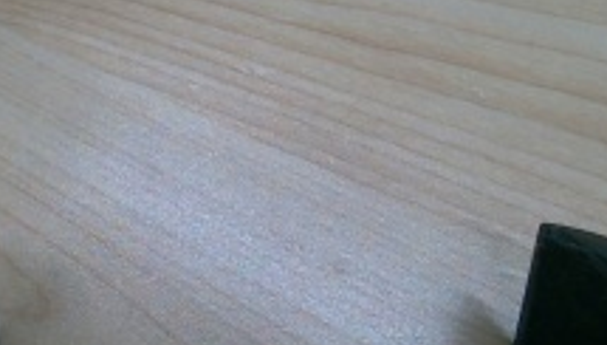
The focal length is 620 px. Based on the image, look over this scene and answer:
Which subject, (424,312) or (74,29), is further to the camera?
(74,29)

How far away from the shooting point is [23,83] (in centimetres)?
11.8

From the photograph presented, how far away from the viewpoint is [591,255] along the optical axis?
84mm

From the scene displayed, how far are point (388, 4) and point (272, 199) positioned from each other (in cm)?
5.5

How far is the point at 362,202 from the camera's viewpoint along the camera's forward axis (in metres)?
0.114

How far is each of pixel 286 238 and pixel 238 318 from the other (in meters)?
0.017

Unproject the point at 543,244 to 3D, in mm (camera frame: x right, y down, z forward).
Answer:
(33, 10, 90)

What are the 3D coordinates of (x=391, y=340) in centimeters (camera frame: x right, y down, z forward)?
(1.4, 2.7, 10.1)

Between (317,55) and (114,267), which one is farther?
(317,55)

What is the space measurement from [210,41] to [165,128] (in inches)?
0.94

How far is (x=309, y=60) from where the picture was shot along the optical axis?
0.427ft

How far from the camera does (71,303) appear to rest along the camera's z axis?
0.316 ft

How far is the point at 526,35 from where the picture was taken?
5.56 inches

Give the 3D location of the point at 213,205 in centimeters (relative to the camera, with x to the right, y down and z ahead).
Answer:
(-1.6, 0.6, 11.0)

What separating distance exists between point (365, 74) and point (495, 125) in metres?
0.027

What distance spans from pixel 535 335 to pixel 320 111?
0.182 ft

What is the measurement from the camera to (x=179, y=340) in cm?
9.6

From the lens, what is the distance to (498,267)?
0.111m

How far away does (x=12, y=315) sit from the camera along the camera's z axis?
9.4 centimetres
